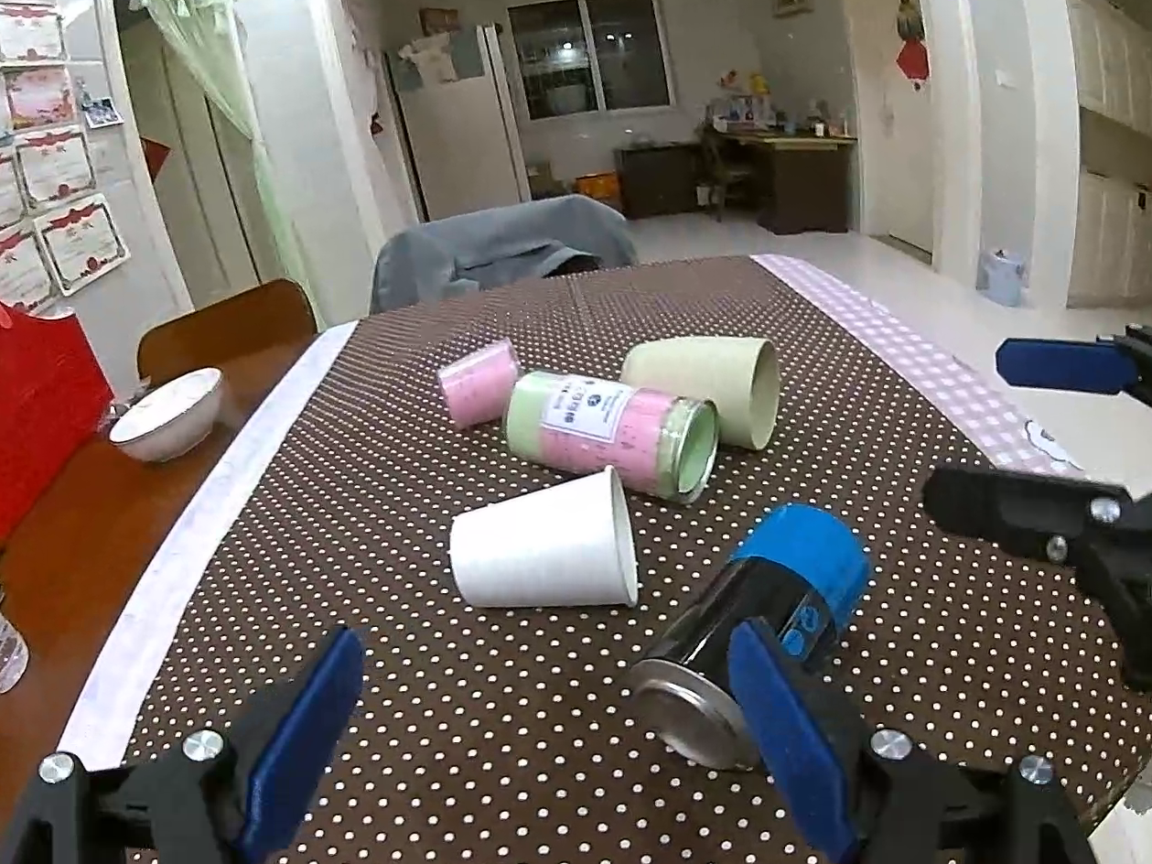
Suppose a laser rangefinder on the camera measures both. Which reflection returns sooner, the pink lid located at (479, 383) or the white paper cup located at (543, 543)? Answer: The white paper cup.
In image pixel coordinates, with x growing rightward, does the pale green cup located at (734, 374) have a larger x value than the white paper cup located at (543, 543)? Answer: Yes.
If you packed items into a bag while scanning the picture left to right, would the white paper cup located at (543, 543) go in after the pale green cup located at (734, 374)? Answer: No.
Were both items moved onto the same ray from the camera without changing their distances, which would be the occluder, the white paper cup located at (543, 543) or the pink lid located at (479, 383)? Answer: The white paper cup.
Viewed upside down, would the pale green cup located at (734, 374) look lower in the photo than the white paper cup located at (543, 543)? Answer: Yes.
